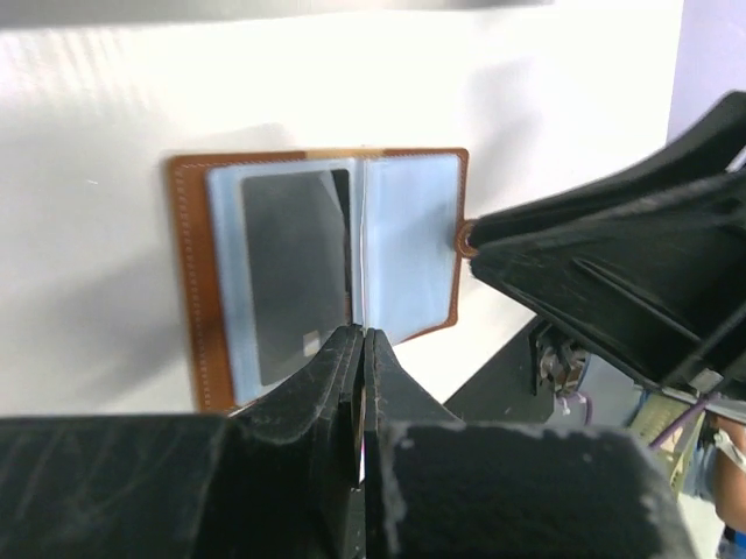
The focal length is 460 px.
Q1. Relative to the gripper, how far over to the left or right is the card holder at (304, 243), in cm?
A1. 2.7 cm left

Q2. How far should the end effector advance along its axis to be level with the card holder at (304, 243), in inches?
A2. 2.1 in

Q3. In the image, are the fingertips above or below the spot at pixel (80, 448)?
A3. above

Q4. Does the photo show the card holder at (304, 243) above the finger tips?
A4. yes

